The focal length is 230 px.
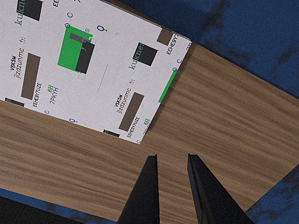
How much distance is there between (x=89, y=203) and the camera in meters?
0.311

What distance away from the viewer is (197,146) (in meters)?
0.264

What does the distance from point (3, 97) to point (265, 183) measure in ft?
1.027

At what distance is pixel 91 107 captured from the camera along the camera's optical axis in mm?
225

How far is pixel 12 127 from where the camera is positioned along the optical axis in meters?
0.246

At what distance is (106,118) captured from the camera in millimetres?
231

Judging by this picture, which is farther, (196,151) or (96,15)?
(196,151)

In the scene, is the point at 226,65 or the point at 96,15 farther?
the point at 226,65

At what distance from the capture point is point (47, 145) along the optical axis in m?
0.259

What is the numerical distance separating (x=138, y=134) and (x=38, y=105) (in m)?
0.101

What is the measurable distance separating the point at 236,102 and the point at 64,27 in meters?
0.173

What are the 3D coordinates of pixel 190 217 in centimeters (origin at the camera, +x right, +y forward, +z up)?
(5.8, 33.1, -15.0)

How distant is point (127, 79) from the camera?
0.689 feet

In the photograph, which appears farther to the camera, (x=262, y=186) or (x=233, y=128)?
(x=262, y=186)

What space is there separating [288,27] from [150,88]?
0.130m

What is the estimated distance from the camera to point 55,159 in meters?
0.270

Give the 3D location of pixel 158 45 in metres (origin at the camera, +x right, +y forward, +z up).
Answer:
(0.007, 0.195, 0.056)
